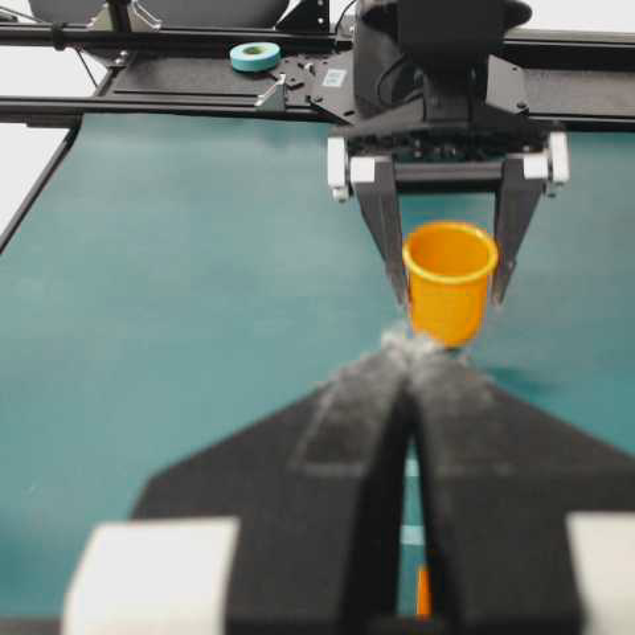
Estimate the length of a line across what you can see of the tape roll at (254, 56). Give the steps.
Real size: about 5.4 cm
Edges: (229, 58), (281, 58)
Size in pixels = 281 - 229 = 52 px
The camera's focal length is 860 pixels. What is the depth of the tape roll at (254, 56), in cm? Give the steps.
Depth = focal length * real size / size in pixels = 860 * 5.4 / 52 = 89.3 cm
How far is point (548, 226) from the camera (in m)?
0.680
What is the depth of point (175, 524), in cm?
6.4
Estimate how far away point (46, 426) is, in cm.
50.1
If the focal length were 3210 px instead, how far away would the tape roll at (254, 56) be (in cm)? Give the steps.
Depth = focal length * real size / size in pixels = 3210 * 5.4 / 52 = 333.3 cm
